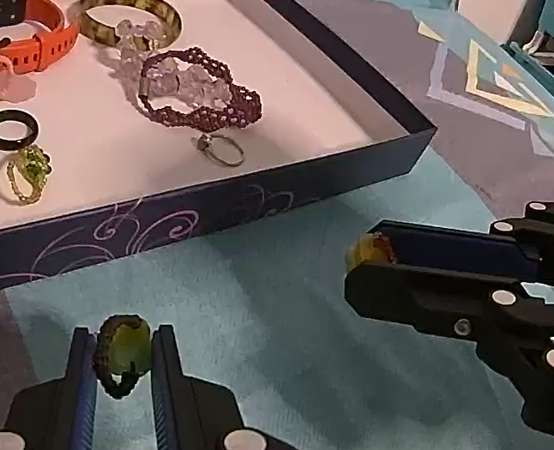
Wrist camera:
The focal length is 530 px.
1. Along the viewing direction, how far away is the surface at (53, 39)?
[A] 95.5 cm [B] 45.7 cm [C] 21.9 cm
C
2. Which object, the surface at (345, 346) or the surface at (339, 194), has more distance to the camera?
[A] the surface at (345, 346) [B] the surface at (339, 194)
B
3. How far apart, point to point, are the surface at (96, 232) and the surface at (49, 213)?
[A] 2.1 cm [B] 3.4 cm
B
4. How much greater is the camera distance to the surface at (96, 232) than to the surface at (63, 445)?
[A] 8.0 cm [B] 4.6 cm [C] 24.4 cm [D] 14.0 cm
A
5. Is the surface at (69, 441) less than 20 cm out from the lens?
[A] No [B] Yes
B
6. Depth to the surface at (49, 213), please.
[A] 17.6 cm [B] 5.5 cm [C] 31.5 cm [D] 9.9 cm
A
7. Give the 3D distance separating the surface at (69, 441) and the surface at (53, 39).
[A] 30.0 cm [B] 44.6 cm [C] 20.1 cm
C
8. how far apart the surface at (345, 346) and the surface at (63, 445)
[A] 35.0 cm [B] 13.0 cm [C] 21.3 cm
B
